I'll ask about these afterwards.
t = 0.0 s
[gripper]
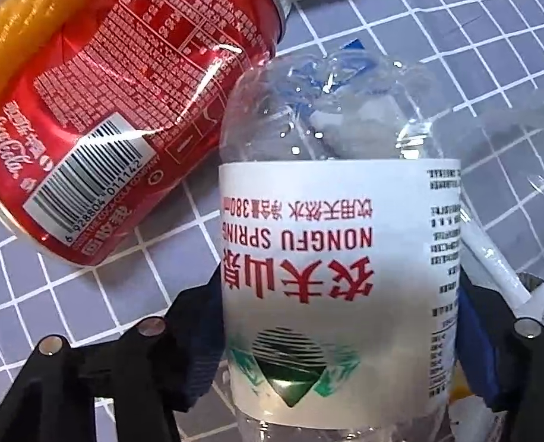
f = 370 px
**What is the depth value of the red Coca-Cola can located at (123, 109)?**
about 3.7 in

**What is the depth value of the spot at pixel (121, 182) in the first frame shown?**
about 3.8 in

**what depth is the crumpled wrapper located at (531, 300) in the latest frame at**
about 3.8 in

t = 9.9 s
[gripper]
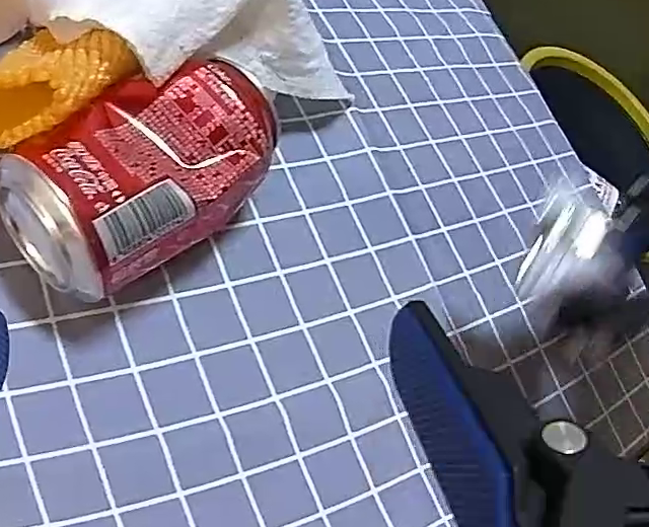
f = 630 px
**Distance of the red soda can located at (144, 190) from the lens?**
about 8.5 in

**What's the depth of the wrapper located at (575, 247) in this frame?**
about 10.2 in

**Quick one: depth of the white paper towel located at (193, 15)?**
about 9.2 in

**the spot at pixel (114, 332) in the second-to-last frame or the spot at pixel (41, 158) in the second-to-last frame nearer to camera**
the spot at pixel (41, 158) in the second-to-last frame

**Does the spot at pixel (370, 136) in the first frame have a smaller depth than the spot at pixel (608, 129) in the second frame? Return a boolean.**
true

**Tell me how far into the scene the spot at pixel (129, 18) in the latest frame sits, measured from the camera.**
about 8.4 in

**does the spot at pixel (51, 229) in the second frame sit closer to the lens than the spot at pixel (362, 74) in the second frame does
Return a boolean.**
true

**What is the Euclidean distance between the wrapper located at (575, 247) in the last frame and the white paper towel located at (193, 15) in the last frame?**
about 7.5 in

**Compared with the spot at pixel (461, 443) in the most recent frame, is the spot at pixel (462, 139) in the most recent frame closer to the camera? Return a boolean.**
false

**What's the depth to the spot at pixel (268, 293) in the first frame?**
about 3.1 in

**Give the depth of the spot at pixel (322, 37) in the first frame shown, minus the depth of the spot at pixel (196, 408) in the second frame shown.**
-3.8 in

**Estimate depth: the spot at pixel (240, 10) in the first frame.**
about 3.7 in

